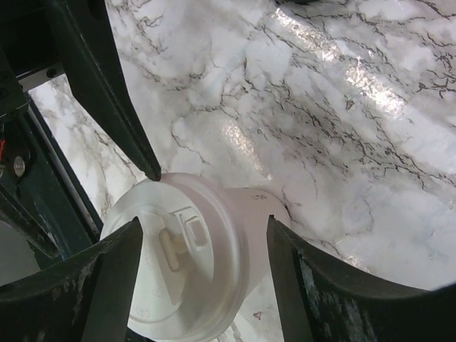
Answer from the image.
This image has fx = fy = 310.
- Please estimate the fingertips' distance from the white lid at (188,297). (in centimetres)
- Distance is 3.2cm.
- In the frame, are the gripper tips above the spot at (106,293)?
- Yes.
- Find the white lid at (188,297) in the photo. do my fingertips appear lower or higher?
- In the photo, the fingertips appear higher than the white lid at (188,297).
